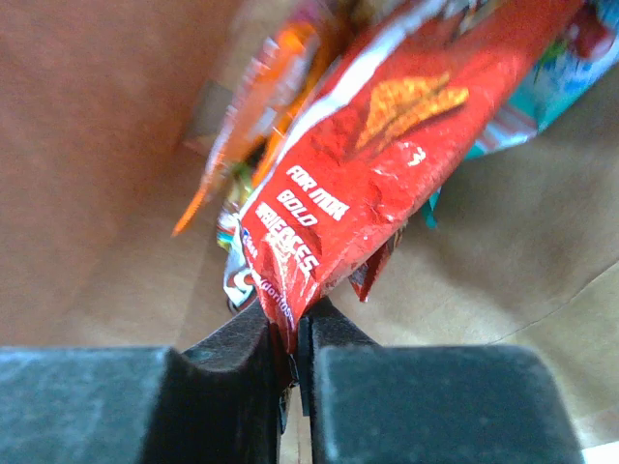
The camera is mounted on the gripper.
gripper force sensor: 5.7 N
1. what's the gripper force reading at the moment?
5.7 N
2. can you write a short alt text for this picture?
a dark two-fingered gripper pinches a red snack packet above a brown surface with other colourful wrappers nearby.
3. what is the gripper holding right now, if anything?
the end of a red snack packet
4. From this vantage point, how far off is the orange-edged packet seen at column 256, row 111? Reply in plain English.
Approximately 8.1 inches.
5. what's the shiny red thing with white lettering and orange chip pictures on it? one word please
packet
